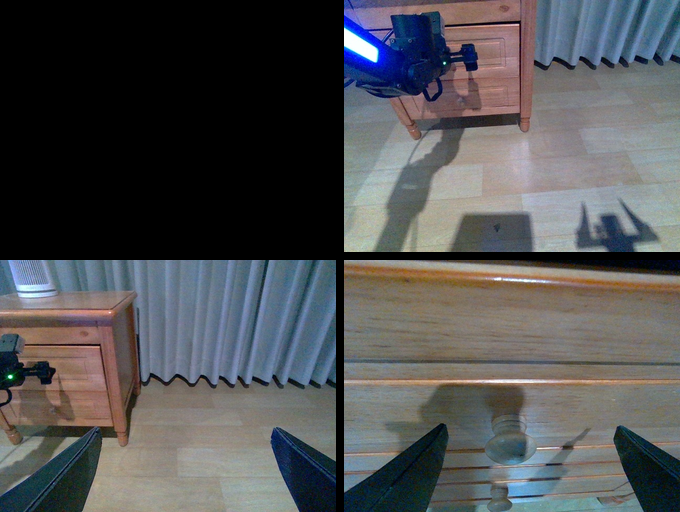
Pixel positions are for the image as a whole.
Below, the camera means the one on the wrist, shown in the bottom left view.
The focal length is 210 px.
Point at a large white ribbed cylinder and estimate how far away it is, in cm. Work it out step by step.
Pixel: (32, 278)
Edge pixels: (14, 282), (50, 272)
Apparent size = √((50 − 14)² + (282 − 272)²) = 37 px
Real size ≈ 12.0 cm
Distance = focal length × real size ÷ apparent size = 210 × 12.0 ÷ 37 = 68.1 cm
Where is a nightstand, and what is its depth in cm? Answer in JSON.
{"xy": [113, 338], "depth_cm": 56.3}
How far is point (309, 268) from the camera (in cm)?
89.7
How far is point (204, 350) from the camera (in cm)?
110.4
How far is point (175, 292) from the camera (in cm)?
94.5
